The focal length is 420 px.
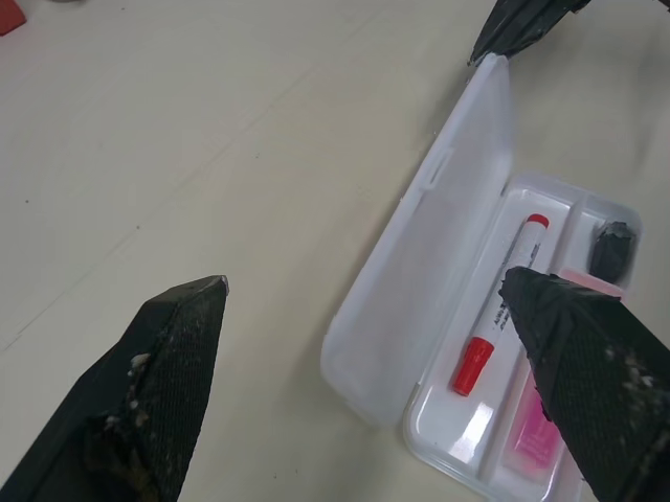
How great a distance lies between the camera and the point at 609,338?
6.6 centimetres

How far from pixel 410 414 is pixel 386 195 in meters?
0.145

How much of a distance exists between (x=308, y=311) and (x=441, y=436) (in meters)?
0.100

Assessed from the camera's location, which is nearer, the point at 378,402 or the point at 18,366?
the point at 378,402

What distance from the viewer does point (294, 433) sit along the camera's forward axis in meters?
0.216

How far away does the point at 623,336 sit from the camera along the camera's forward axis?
0.067m

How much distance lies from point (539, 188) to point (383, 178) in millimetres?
103

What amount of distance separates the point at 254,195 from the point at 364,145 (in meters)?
0.090

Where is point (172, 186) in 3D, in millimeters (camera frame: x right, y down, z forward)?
(-120, -49, 303)

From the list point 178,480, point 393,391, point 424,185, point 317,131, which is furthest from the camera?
point 317,131

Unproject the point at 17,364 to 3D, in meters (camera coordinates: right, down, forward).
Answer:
(-0.192, 0.068, 0.247)

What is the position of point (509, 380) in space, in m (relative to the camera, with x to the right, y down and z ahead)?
(0.092, 0.067, 0.216)

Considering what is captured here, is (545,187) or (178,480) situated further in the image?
(545,187)

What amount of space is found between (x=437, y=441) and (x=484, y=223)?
13.1 cm

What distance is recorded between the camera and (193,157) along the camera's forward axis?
0.316m

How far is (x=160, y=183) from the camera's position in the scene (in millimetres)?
305

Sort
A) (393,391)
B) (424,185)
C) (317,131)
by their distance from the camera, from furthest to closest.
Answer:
1. (317,131)
2. (393,391)
3. (424,185)

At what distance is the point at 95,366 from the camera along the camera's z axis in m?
0.064

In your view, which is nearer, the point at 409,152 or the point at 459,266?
the point at 459,266

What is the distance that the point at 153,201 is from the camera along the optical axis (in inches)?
11.70

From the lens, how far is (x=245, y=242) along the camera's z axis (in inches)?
10.84

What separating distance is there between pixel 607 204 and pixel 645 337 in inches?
9.12

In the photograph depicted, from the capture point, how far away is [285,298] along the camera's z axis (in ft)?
0.836
